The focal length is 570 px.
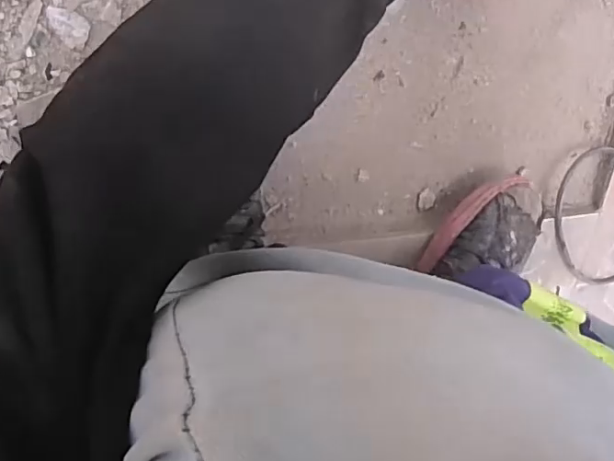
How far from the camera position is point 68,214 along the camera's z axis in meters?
0.17

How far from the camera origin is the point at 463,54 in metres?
0.50

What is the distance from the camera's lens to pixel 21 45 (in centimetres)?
36.9

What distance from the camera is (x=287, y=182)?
512 millimetres

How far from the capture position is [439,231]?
1.797 ft

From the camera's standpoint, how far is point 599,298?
2.324ft

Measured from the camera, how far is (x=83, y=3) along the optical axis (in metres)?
0.38
